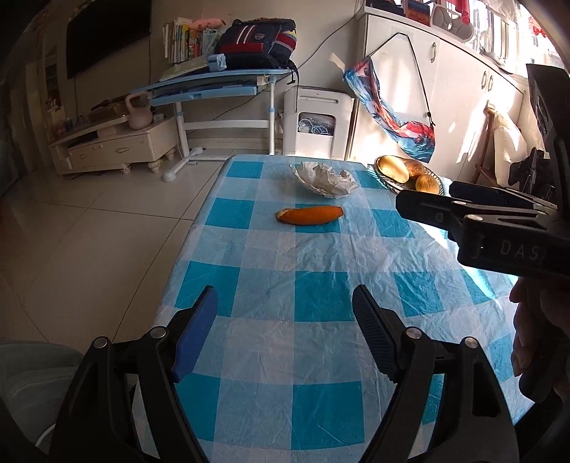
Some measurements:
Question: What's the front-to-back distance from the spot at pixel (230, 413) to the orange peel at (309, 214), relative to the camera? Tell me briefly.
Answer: Close to 14.4 centimeters.

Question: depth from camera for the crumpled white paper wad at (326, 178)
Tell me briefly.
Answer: The depth is 28.0 centimeters.

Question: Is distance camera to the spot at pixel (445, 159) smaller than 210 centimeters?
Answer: yes

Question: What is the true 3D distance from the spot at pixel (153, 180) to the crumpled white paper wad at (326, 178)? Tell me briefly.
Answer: I get 124.6 centimeters.

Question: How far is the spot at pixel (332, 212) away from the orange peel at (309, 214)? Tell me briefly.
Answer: Roughly 2.9 centimeters in a straight line.

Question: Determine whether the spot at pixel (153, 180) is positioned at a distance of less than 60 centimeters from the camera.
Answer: no

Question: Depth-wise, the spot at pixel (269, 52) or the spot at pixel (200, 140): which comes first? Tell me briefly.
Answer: Closer: the spot at pixel (269, 52)

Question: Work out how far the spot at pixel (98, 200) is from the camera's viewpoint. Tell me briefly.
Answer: Maybe 101.6 centimeters.

